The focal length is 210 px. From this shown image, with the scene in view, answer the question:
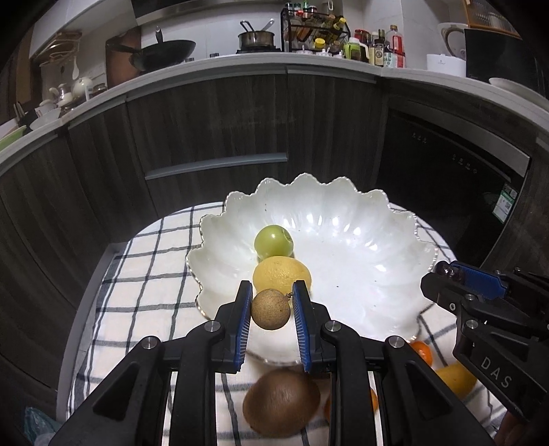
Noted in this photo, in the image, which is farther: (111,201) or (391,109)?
(111,201)

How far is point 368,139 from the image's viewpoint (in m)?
0.747

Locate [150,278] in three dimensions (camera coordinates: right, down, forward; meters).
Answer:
(-0.177, 0.065, 0.265)

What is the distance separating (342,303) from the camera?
0.734 feet

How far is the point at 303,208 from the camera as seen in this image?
1.091 feet

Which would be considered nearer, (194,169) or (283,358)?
(283,358)

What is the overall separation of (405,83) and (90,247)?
4.911ft

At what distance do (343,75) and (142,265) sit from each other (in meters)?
0.825

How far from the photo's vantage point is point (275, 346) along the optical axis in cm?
17.6

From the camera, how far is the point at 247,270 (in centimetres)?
26.6

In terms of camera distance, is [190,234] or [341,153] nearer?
[190,234]

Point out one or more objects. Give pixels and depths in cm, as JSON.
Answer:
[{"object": "small brown round fruit", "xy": [270, 309], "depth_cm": 10.4}, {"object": "kiwi", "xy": [281, 407], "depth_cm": 11.4}]

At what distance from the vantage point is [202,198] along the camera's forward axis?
84.1 cm

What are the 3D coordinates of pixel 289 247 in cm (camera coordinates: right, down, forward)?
(2.2, 1.7, 25.7)

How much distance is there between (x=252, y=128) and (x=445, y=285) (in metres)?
0.741

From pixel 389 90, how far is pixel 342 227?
0.690 meters

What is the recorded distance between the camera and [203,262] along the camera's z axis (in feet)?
0.719

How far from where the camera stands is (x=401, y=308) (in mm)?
189
